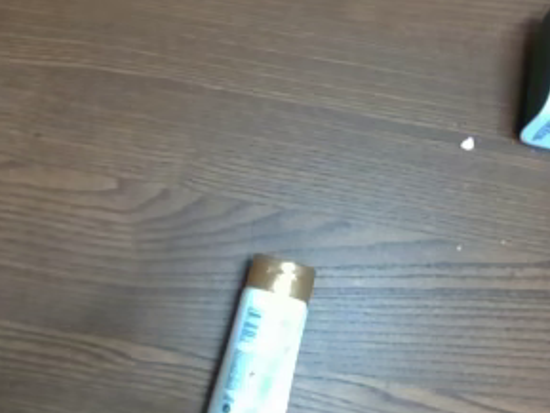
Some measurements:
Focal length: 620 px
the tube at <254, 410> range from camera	16.7 in
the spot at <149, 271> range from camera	18.6 in
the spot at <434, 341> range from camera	19.1 in
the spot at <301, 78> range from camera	20.6 in
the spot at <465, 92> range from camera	21.2 in
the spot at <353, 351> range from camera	18.8 in
